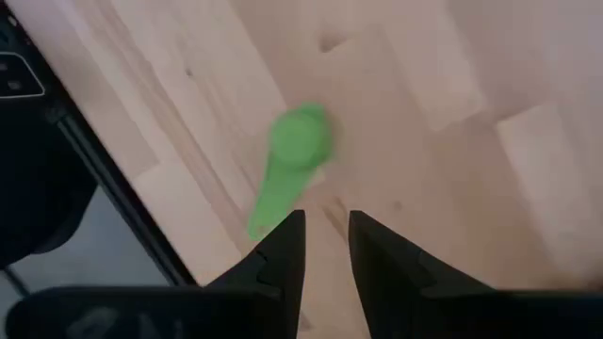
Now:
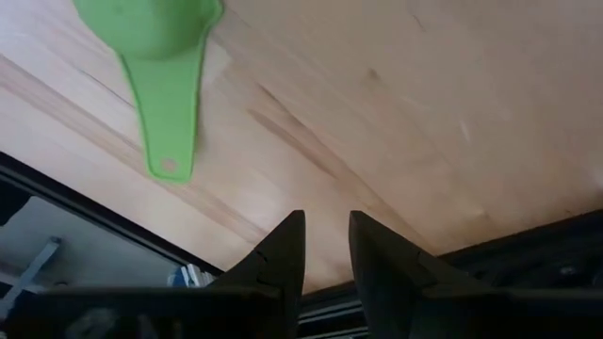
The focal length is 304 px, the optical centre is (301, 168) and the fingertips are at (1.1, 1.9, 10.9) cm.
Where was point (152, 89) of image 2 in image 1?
[278, 183]
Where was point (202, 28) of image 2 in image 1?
[322, 160]
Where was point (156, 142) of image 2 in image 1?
[259, 215]
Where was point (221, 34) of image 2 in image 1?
[326, 166]
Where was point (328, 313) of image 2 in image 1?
out of view
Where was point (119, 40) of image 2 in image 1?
[284, 155]
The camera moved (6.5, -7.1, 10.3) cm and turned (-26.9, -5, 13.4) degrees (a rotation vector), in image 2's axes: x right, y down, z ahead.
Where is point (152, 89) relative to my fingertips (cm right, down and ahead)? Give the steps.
Same point in image 1: (278, 183)
Lens distortion: small
Without the rotation = (278, 183) rotated by (26.9, 5, -13.4) degrees = (291, 36)
Parallax in x = 291 − 152 = 139 px
Pixels from centre = 291 − 301 = -10 px
Depth = (focal length × move right − pixels from centre × move ahead) / parallax = (304 × 6.5 − (-10) × 10.3) / 139 = (1976 − (-103)) / 139 = 2079 / 139 = 15.0 cm
Right of the camera = (x − centre x) × depth / focal length = (152 − 301) × 15.0 / 304 = -7.4 cm
Down from the camera = (y − centre y) × depth / focal length = (89 − 168) × 15.0 / 304 = -3.9 cm
Offset = (right, down, depth) − fingertips = (-7.4, -3.9, 15.0) − (1.1, 1.9, 10.9) = (-8.5, -5.8, 4.1) cm
Is that point where the fingertips would close? no
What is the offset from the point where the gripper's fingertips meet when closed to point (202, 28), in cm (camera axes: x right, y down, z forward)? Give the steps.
Same point in image 1: (322, 160)
Lens distortion: small
Without the rotation = (322, 160) rotated by (26.9, 5, -13.4) degrees = (333, -5)
Parallax in x = 333 − 202 = 131 px
Pixels from centre = 333 − 301 = 32 px
Depth = (focal length × move right − pixels from centre × move ahead) / parallax = (304 × 6.5 − 32 × 10.3) / 131 = (1976 − 329.6) / 131 = 1646.4 / 131 = 12.6 cm
Right of the camera = (x − centre x) × depth / focal length = (202 − 301) × 12.6 / 304 = -4.1 cm
Down from the camera = (y − centre y) × depth / focal length = (28 − 168) × 12.6 / 304 = -5.8 cm
Offset = (right, down, depth) − fingertips = (-4.1, -5.8, 12.6) − (1.1, 1.9, 10.9) = (-5.2, -7.7, 1.7) cm
Is that point where the fingertips would close? no
